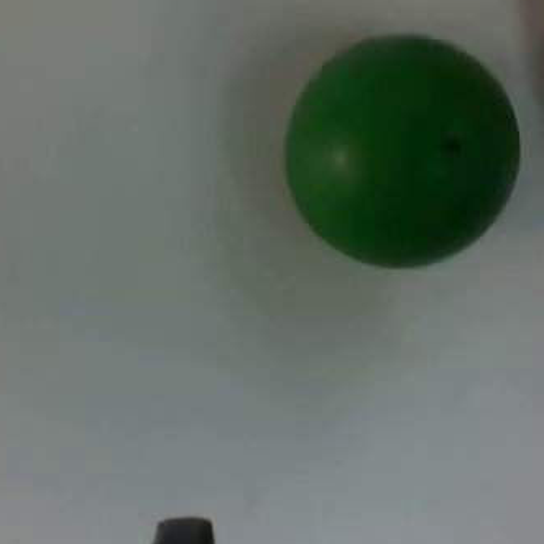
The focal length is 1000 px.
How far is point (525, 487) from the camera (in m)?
0.23
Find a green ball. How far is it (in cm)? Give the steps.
Position in the image: (405, 150)
Edge pixels: (283, 151), (520, 151)
Span in pixels = 520 - 283 = 237 px
True span ≈ 4.3 cm
Depth = focal length * true span / span in pixels = 1000 * 4.3 / 237 = 18.1 cm
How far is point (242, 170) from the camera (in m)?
0.21
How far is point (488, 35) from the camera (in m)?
0.22
